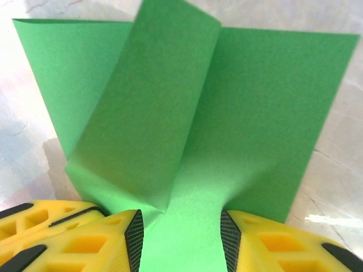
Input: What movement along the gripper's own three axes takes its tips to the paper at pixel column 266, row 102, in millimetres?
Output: Right 24 millimeters; up 53 millimeters; back 6 millimeters
